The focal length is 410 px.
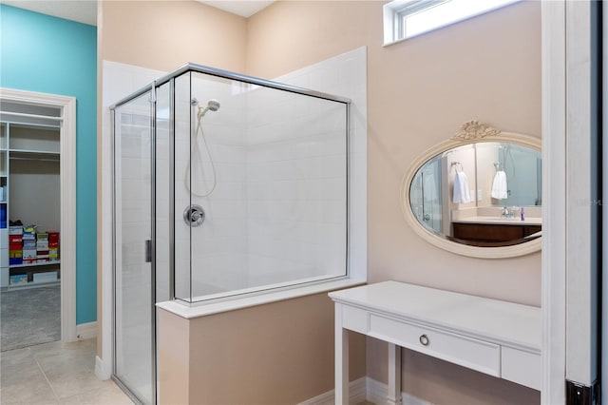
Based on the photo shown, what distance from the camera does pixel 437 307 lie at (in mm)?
1841

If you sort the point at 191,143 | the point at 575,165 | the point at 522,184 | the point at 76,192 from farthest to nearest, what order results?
the point at 76,192 > the point at 191,143 > the point at 522,184 > the point at 575,165

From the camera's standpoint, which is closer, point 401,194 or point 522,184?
point 522,184

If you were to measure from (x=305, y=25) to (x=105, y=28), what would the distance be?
1.37 meters

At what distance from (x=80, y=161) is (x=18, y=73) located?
0.81 meters

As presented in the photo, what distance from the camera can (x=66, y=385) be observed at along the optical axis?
2725 mm

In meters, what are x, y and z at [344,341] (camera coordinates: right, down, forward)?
(0.20, 0.69, 2.04)

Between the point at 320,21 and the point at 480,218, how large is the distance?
176 cm

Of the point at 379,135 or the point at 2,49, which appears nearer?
the point at 379,135

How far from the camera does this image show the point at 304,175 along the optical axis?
2.82m

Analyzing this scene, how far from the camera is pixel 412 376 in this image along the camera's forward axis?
234 cm

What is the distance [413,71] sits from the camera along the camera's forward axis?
2.30m

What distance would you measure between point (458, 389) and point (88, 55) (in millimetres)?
3827

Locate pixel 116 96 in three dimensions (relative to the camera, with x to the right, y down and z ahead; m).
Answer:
(-1.29, -0.73, 2.82)

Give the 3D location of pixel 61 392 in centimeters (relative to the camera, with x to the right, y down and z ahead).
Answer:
(-156, 121, 263)

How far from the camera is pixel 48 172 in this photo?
19.7ft

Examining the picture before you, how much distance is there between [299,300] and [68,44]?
303 cm

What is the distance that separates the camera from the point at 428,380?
226 centimetres

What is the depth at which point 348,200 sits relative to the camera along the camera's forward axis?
2.67 metres

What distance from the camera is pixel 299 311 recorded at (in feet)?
7.46

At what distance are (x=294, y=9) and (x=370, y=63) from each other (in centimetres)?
97

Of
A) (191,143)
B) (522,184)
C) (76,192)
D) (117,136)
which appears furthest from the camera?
(76,192)
